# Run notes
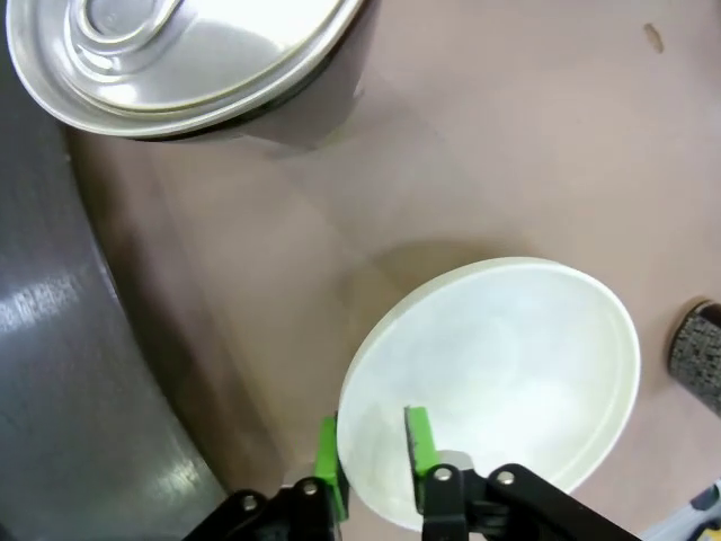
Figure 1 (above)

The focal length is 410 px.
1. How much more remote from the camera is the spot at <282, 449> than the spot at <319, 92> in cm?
4.0 cm.
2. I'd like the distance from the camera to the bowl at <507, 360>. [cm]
14.4 cm.
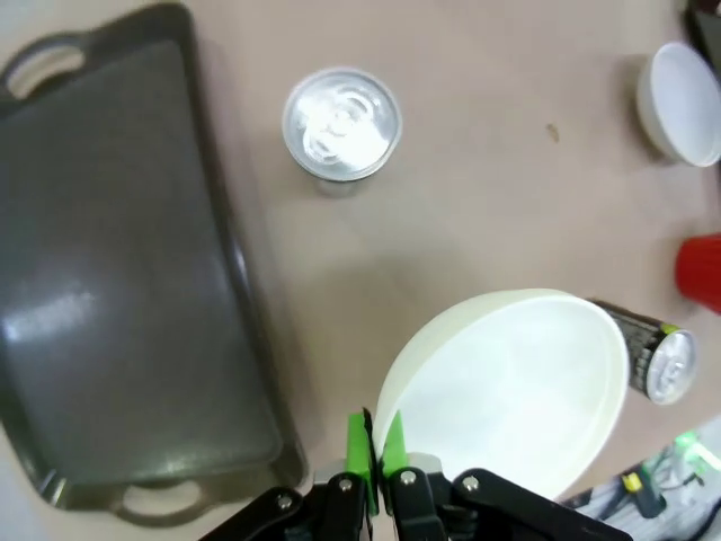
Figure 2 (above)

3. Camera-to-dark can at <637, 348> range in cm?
21.8 cm.
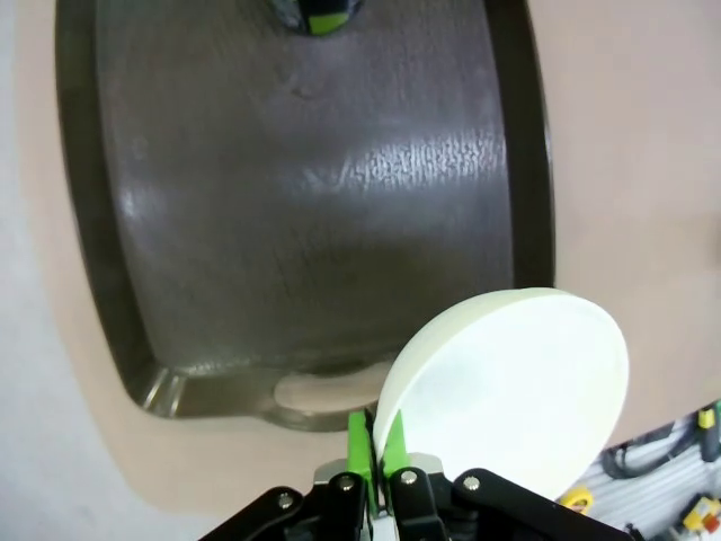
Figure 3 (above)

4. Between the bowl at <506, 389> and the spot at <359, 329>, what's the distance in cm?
12.6 cm.
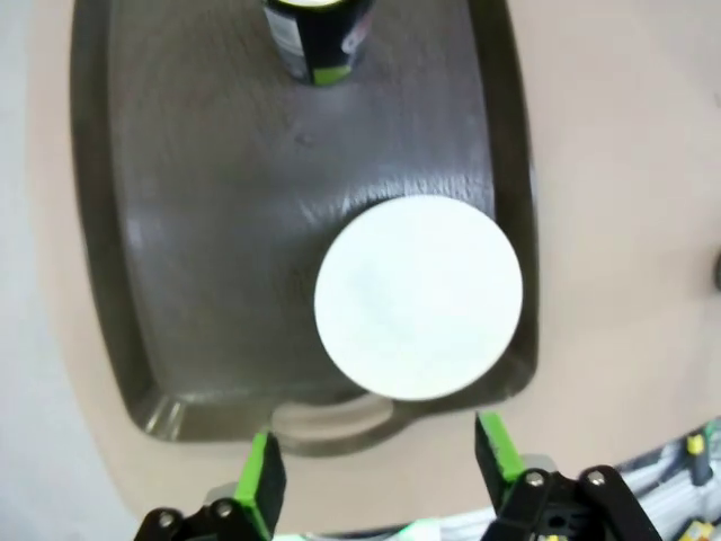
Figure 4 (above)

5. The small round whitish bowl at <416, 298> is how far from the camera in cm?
21.3 cm.
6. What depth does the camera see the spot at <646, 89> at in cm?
25.0 cm.
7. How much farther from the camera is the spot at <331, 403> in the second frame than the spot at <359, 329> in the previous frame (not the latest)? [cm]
4.5 cm.
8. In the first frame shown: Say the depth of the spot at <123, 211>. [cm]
14.5 cm.
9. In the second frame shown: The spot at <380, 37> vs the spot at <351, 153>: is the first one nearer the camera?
No.
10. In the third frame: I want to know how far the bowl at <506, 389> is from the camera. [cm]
14.8 cm.
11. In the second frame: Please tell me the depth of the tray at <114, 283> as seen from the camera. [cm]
27.2 cm.
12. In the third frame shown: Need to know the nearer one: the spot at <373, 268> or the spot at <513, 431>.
The spot at <513, 431>.
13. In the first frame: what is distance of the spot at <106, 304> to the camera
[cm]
15.1 cm.
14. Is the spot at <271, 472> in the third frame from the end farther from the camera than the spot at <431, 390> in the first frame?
Yes.
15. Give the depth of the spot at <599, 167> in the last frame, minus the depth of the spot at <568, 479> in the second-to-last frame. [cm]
11.5 cm.
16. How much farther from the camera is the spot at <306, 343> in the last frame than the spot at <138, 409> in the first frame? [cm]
10.1 cm.
